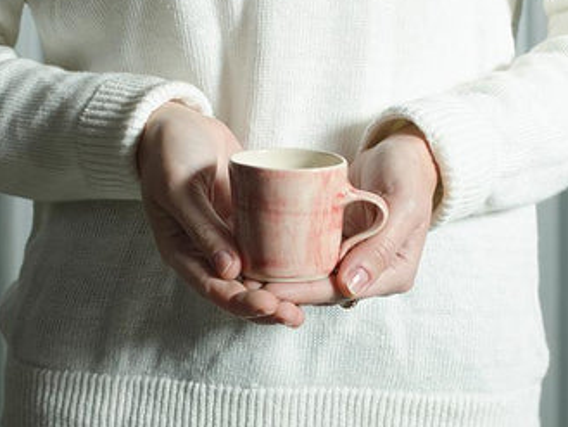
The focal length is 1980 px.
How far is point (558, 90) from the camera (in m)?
1.400
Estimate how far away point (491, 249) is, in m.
1.437
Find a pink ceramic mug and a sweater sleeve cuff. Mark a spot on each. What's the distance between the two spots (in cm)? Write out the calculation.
Pink ceramic mug: at (294, 213), depth ≈ 128.0 cm
Sweater sleeve cuff: at (449, 151), depth ≈ 132.6 cm
Offset in the image plane ≈ 11.3 cm
Depth offset = 132.6 - 128.0 = 4.6 cm
Straight-line distance = √(offset in the image plane² + depth offset²) = √(11.3² + 4.6²) = 12.2 cm
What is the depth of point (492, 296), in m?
1.432
